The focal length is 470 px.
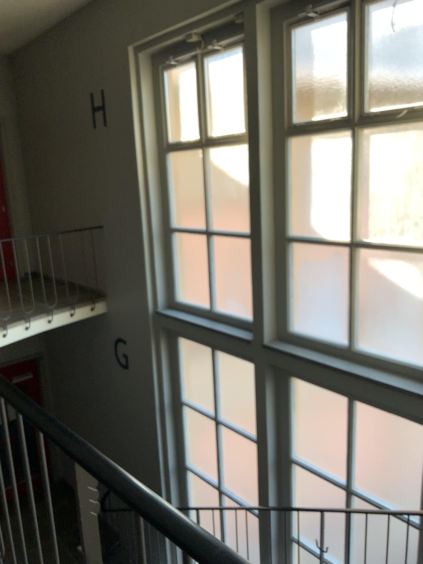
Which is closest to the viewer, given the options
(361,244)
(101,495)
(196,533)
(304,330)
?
(196,533)

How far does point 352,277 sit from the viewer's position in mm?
3582

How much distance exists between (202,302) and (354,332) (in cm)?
170

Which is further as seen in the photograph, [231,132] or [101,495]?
[231,132]

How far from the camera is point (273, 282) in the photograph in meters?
4.07

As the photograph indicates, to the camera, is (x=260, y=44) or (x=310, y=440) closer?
(x=260, y=44)

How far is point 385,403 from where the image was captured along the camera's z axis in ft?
11.0

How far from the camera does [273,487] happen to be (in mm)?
4445

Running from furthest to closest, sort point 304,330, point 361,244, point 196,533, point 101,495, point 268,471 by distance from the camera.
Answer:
point 268,471 > point 304,330 > point 361,244 > point 101,495 > point 196,533

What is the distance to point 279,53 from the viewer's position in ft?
12.0

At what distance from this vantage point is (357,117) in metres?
3.30

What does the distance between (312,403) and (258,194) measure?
2.02 m

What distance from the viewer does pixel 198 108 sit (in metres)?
4.52

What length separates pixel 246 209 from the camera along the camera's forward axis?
4199mm

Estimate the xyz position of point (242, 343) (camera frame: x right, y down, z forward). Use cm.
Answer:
(28, 59, 444)

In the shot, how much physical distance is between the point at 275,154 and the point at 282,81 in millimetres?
550

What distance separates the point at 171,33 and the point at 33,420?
4043 mm

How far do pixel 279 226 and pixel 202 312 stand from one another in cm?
135

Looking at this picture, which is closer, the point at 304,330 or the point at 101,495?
the point at 101,495

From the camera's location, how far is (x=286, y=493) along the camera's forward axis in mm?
4426

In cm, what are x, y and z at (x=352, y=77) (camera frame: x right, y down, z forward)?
(96, -140, 326)

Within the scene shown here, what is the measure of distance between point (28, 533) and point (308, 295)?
3104 millimetres

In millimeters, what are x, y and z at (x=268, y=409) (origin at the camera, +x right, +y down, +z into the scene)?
(520, 1194, 4375)
